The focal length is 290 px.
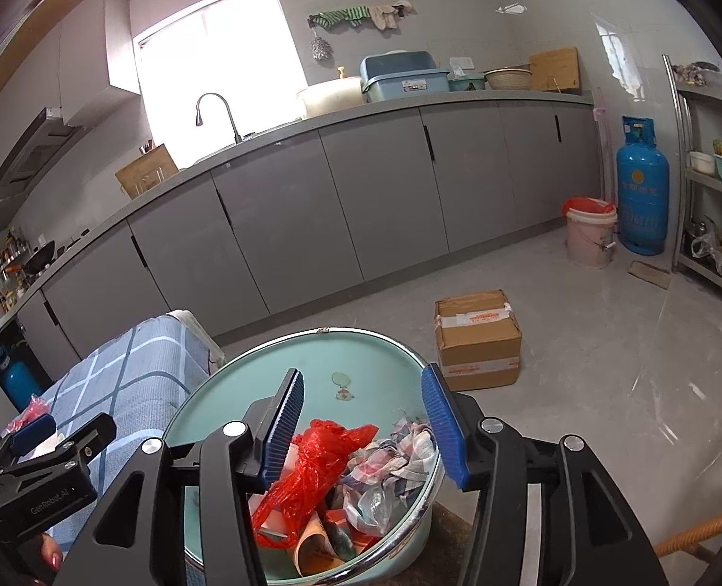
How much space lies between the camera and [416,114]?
3.212ft

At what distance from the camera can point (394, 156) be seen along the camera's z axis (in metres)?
1.039

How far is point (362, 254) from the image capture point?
1.194 meters

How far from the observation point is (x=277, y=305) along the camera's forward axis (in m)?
1.207

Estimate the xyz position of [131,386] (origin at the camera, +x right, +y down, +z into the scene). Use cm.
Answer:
(-27.3, 10.9, 25.5)

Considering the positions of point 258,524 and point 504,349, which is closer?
point 258,524

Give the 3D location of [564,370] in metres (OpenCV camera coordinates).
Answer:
(0.573, 0.214, 0.650)

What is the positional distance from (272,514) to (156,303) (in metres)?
1.228

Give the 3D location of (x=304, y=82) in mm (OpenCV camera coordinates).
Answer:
(-311, -1168, 1287)

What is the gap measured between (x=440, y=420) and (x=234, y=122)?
1.584 metres

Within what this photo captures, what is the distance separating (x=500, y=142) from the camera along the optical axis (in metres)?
1.086

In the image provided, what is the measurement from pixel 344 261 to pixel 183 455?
1140 millimetres

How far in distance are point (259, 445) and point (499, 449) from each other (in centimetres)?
6.5

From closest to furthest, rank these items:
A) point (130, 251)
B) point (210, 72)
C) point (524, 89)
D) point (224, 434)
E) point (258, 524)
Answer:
point (224, 434) → point (258, 524) → point (130, 251) → point (524, 89) → point (210, 72)

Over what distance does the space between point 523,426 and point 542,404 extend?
0.086 m

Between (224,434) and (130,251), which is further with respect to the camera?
(130,251)

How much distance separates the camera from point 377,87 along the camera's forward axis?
110.8 cm

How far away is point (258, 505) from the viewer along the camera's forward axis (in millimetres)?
171

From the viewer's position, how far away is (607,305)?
0.783m

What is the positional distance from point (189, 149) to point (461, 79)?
1.490 meters

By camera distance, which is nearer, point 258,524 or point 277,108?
point 258,524

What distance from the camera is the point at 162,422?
20.8 cm

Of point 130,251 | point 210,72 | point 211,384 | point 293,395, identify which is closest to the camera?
point 293,395
